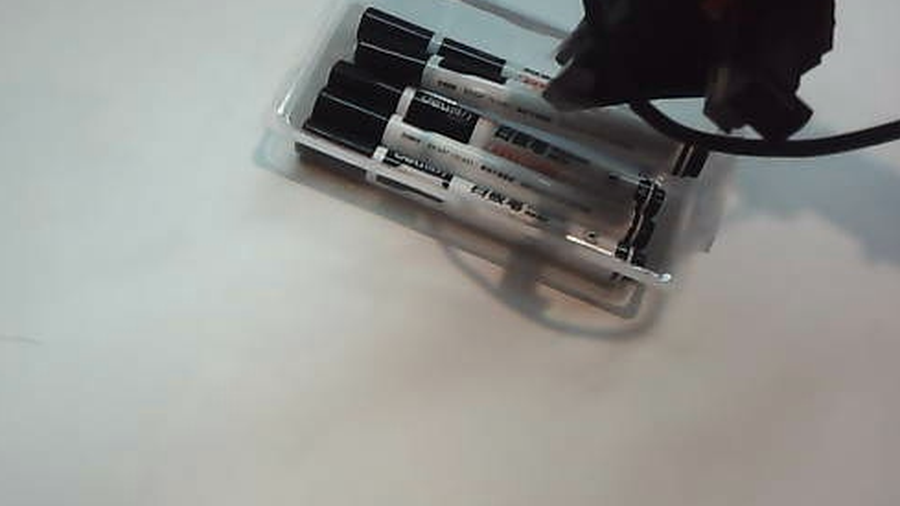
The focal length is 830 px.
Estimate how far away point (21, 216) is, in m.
0.33
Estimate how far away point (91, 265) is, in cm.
32.0
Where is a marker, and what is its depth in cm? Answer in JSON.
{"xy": [623, 192], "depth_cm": 32.9}
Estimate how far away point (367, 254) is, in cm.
33.0
